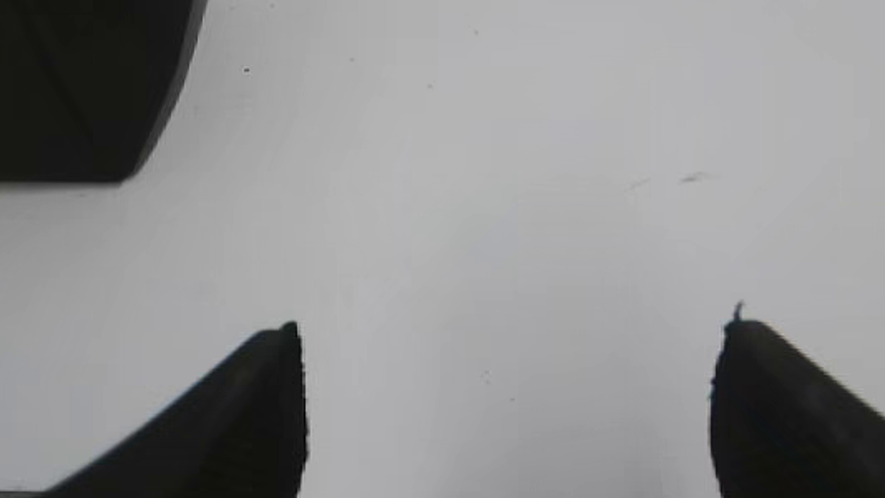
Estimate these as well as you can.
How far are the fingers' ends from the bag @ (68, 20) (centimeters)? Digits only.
30.5
